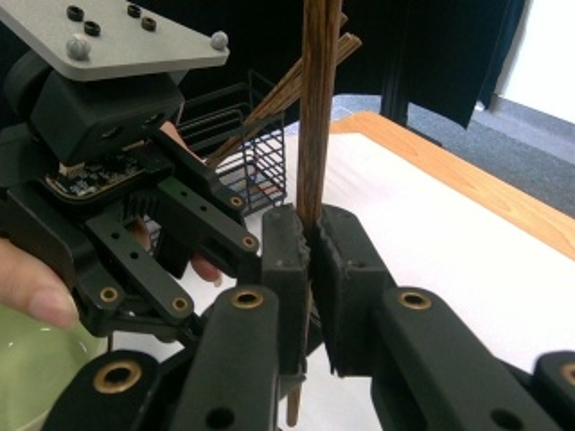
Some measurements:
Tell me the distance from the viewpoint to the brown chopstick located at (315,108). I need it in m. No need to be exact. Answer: 0.09
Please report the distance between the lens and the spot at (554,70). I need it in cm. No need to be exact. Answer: 158
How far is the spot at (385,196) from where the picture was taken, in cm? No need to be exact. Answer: 46
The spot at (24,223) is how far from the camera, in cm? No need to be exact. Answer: 13
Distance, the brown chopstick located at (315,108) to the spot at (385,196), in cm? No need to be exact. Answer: 39
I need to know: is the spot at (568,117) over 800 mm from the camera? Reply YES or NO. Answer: YES
